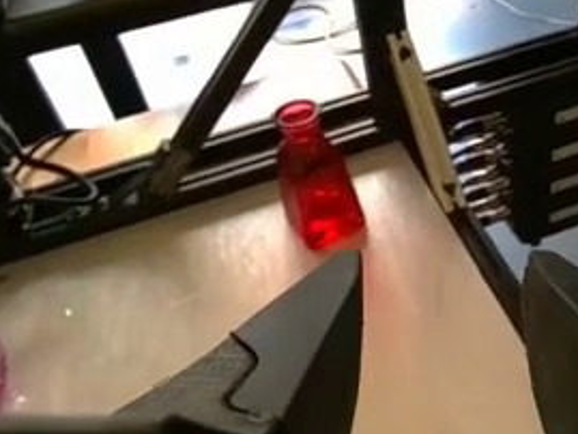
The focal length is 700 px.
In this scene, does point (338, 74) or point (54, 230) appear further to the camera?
point (338, 74)

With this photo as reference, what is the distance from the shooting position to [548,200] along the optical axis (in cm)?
71.3

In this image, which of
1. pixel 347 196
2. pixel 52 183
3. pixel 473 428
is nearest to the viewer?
pixel 473 428

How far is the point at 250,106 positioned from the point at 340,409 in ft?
2.182

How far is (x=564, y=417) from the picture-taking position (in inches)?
3.31

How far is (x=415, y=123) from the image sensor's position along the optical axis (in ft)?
1.885

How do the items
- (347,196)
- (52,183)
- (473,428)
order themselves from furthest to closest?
(52,183), (347,196), (473,428)

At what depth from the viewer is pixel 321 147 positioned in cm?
52.2

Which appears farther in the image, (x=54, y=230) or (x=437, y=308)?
(x=54, y=230)

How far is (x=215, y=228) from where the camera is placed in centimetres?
61.1

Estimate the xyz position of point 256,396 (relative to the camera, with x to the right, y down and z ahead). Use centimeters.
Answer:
(-0.3, 1.6, 6.4)

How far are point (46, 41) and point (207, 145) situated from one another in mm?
335

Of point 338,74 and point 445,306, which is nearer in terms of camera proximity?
point 445,306

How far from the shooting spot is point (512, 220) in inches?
28.42

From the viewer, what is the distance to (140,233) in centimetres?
63.1

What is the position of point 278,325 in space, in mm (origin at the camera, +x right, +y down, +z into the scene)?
(-1, 12, 80)

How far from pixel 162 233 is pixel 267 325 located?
554 millimetres

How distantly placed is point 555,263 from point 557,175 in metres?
0.651

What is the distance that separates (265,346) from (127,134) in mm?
675

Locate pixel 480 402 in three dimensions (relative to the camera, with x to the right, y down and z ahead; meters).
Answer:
(0.119, 0.115, 0.430)

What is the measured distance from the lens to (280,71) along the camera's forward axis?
0.780 metres

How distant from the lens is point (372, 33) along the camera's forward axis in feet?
1.861

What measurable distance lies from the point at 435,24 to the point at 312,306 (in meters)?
2.477
